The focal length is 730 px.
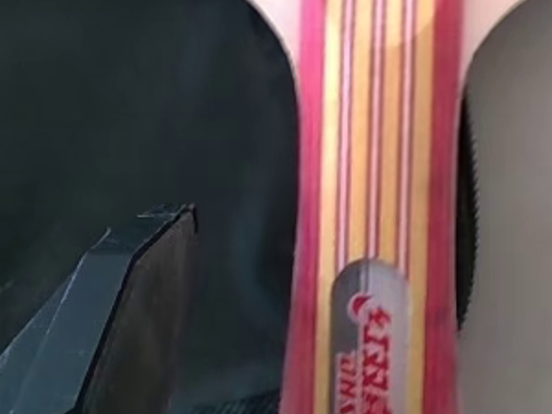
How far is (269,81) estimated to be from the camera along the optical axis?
14.2 centimetres

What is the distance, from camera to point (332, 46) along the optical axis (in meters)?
0.11

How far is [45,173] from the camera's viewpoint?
0.506 ft

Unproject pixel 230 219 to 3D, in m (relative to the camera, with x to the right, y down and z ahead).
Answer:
(-0.009, 0.003, 0.147)

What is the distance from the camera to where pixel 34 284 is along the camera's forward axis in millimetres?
156

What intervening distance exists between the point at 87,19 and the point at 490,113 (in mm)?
83

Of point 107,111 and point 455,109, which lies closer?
point 455,109

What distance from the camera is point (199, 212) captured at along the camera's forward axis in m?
0.15

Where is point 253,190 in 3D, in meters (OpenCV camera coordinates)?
(-0.004, -0.003, 0.145)

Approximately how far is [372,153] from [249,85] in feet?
0.14

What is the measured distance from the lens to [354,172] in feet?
0.36

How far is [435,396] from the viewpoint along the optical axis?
0.11m

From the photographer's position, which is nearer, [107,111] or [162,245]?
[162,245]

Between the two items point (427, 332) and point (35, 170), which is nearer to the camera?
point (427, 332)

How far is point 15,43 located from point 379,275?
3.66 inches

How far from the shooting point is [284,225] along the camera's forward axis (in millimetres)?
143

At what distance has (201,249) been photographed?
14.9 centimetres

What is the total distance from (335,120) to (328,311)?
1.17 inches

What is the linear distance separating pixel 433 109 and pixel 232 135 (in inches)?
1.93

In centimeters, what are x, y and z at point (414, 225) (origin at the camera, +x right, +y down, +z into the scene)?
(2.1, 0.3, 11.0)
